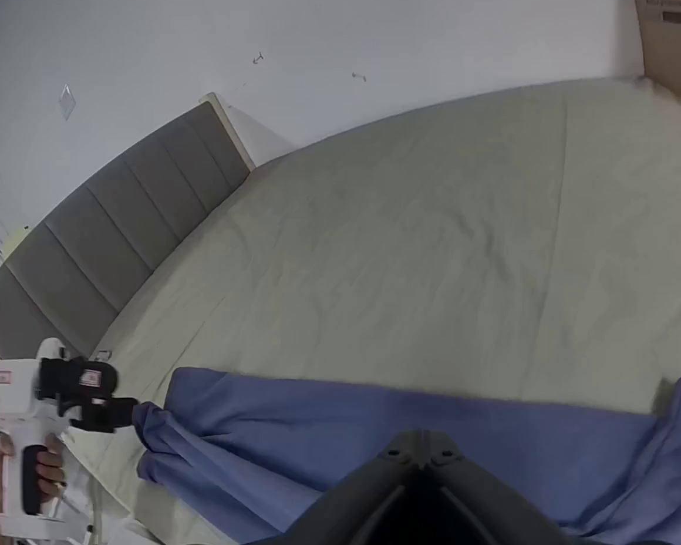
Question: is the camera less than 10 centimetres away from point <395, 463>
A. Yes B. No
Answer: A.

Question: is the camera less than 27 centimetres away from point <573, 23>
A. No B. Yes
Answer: A.

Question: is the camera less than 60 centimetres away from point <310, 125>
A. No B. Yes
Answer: A.

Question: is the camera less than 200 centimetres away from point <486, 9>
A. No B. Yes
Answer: B.

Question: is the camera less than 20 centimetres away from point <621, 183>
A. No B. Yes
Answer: A.

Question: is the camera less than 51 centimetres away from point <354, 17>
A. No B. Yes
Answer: A.

